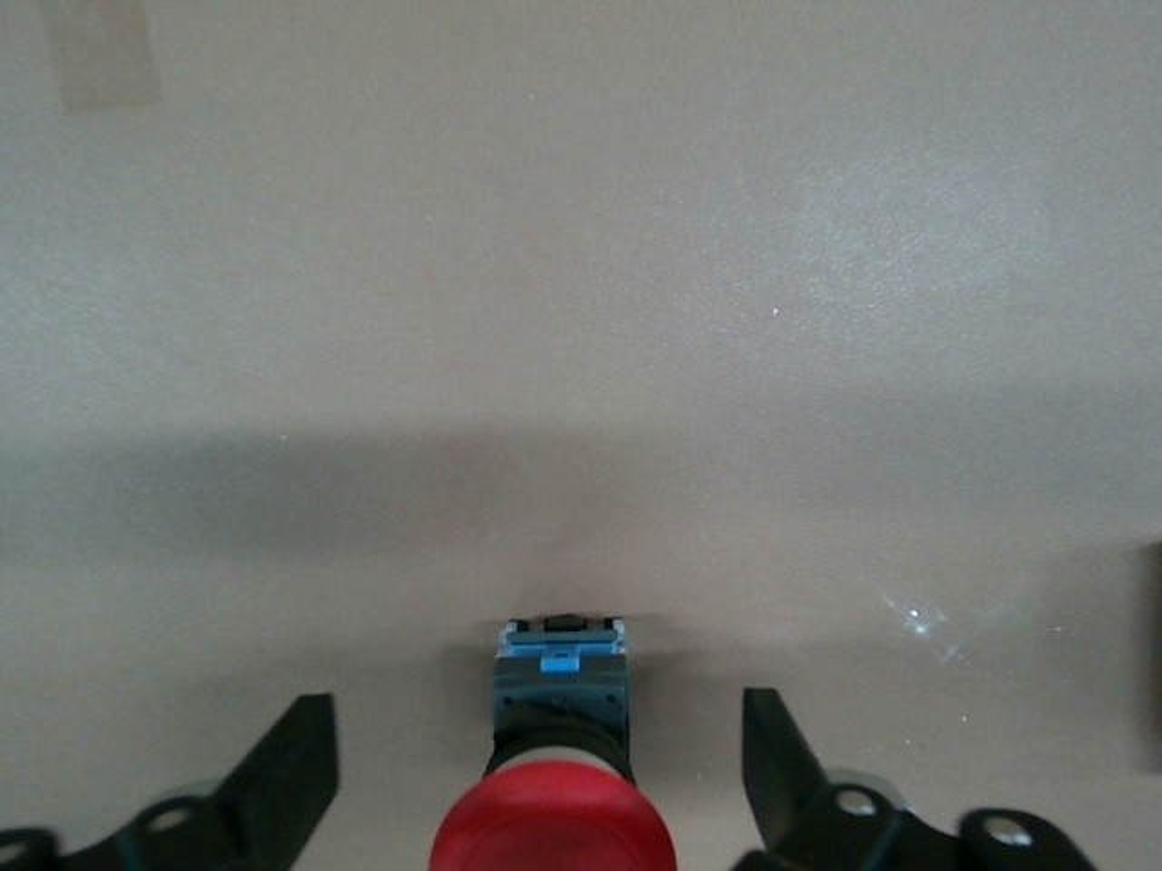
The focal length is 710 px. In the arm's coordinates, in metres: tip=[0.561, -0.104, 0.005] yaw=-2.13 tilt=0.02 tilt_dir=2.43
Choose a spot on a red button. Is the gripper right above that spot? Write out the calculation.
Red button: pixel (552, 806)
Spot straight below the gripper: (546, 679)
Offset right in the image ≈ 0.005 m
Offset up in the image ≈ 0.013 m (as if seen from straight overhead; perspective puts the point's pixel below the landing spot)
Image right, in the arm's axes = (cos(yaw), sin(yaw)) = (cos(-2.13), sin(-2.13)) = (-0.531, -0.848)
Image up, in the arm's axes = (-sin(yaw), cos(yaw)) = (0.848, -0.531)
Move = offset right × image right + offset up × image up = 0.005 × (-0.531, -0.848) + 0.013 × (0.848, -0.531) = (0.008, -0.011) m
New position = tip + move = (0.561, -0.104) + (0.008, -0.011) = (0.569, -0.115) m
Length of the move = √(0.008² + (-0.011)²) = 0.014 m
Lined up (within 0.02 m)? 0.014 < 0.02, so yes
